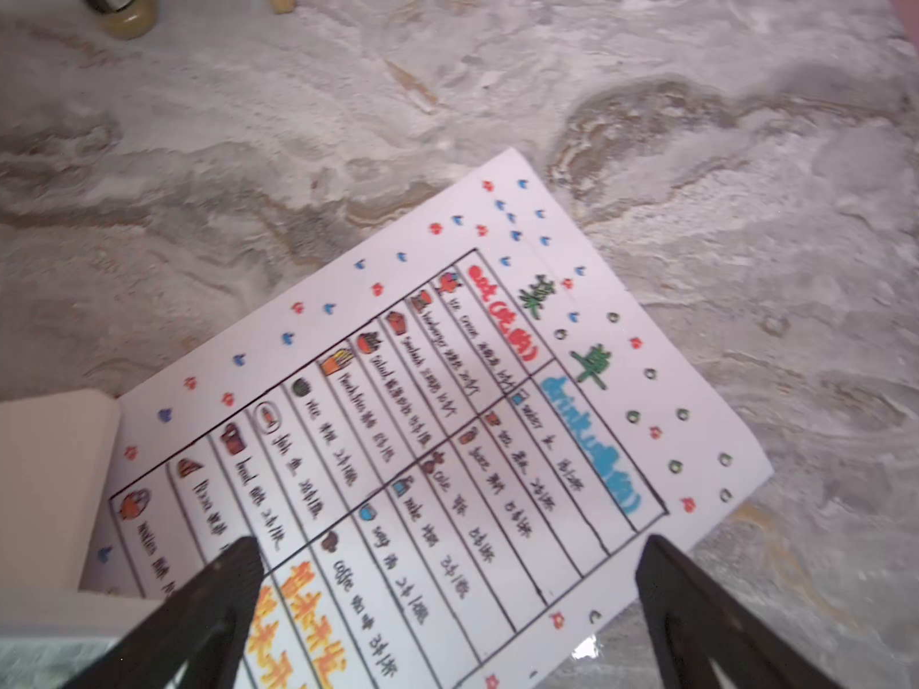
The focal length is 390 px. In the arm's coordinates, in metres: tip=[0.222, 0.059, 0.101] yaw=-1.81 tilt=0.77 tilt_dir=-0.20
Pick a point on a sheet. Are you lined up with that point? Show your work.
Sheet: pixel (450, 426)
Spot straight below the gripper: (453, 515)
Gap right in the image ≈ -0.002 m
Gap up in the image ≈ 0.039 m
Image right, in the arm's axes = (cos(yaw), sin(yaw)) = (cos(-1.81), sin(-1.81)) = (-0.237, -0.972)
Image up, in the arm's axes = (-sin(yaw), cos(yaw)) = (0.972, -0.237)
Move = gap right × image right + gap up × image up = -0.002 × (-0.237, -0.972) + 0.039 × (0.972, -0.237) = (0.038, -0.007) m
New position = tip + move = (0.222, 0.059) + (0.038, -0.007) = (0.260, 0.052) m
Distance to move = √(0.038² + (-0.007)²) = 0.039 m
Lined up (within 0.02 m)? 0.039 ≥ 0.02, so no
